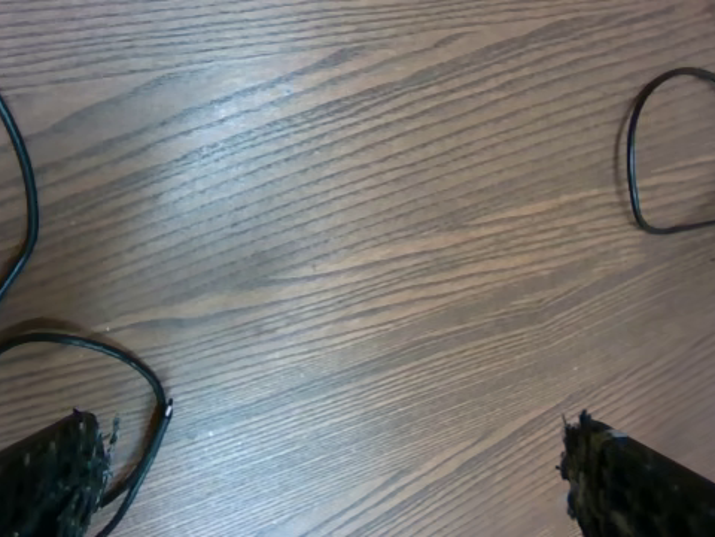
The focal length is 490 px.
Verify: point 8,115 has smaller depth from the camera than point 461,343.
yes
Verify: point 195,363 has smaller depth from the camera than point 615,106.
yes
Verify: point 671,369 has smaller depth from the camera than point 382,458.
no
